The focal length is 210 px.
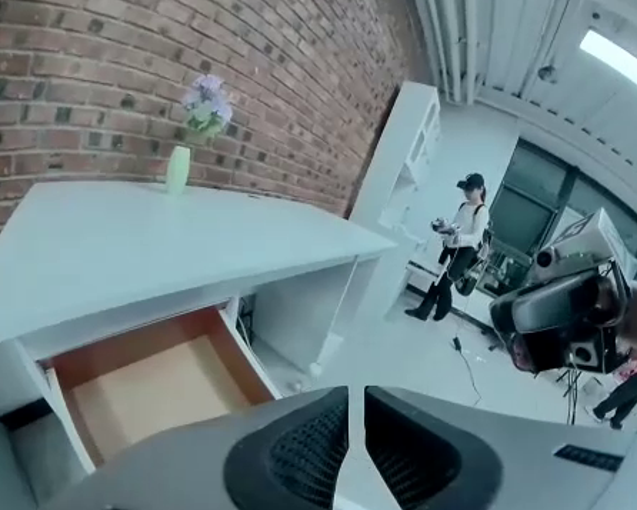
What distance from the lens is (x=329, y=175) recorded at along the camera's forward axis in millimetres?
1447

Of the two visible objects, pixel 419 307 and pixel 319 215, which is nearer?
pixel 319 215

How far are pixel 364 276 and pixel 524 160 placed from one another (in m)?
3.113

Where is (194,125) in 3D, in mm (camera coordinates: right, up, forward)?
(-338, 349, 519)

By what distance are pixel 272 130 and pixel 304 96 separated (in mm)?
257

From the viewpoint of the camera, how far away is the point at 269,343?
3.890 ft

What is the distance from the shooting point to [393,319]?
192.4cm

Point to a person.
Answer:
(460, 240)

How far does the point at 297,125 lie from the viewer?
3.403ft

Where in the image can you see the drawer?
(157, 385)

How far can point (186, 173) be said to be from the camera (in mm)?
562

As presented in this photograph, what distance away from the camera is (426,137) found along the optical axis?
5.457 feet

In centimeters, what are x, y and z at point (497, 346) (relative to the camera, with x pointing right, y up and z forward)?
(215.5, -108.7, 190.5)

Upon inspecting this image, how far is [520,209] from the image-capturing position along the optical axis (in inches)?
86.12

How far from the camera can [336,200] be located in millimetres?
1667

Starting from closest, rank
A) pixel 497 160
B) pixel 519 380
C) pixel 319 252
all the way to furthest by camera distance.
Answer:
pixel 319 252
pixel 519 380
pixel 497 160

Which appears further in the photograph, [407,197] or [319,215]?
[407,197]

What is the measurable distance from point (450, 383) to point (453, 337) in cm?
75.7

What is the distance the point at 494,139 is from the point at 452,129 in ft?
1.892
